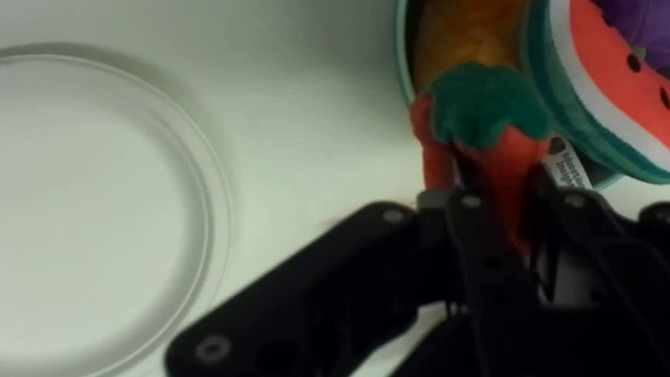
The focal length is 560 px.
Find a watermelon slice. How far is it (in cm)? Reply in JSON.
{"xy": [665, 131], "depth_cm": 23.7}
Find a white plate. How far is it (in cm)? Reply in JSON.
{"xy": [61, 199], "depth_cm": 28.5}
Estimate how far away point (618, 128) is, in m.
0.228
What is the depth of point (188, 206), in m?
0.304
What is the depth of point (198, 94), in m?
0.303
